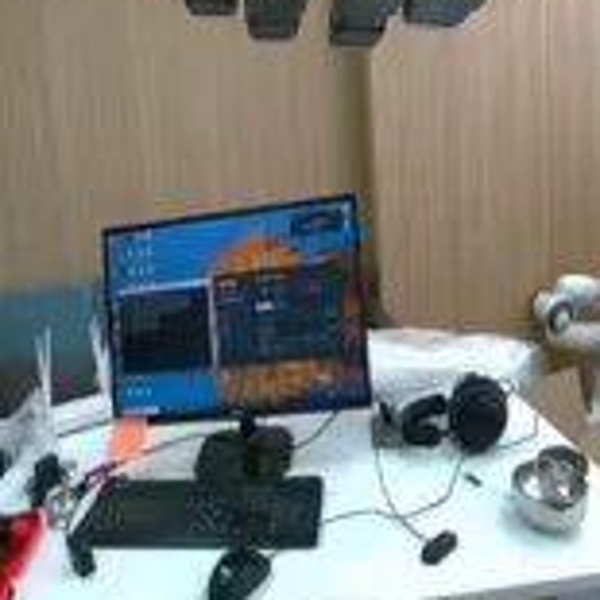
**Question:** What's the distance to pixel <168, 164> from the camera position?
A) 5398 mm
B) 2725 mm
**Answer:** B)

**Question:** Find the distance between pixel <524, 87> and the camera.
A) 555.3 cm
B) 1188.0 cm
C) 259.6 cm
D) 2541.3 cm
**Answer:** C)

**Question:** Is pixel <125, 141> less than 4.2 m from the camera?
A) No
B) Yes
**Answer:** B)

